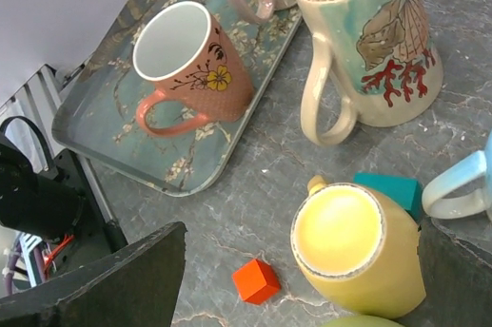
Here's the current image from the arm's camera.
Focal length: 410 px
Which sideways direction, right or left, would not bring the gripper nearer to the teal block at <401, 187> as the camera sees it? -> Left
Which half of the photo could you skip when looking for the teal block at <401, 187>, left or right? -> Left
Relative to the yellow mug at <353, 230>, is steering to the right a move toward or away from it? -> Toward
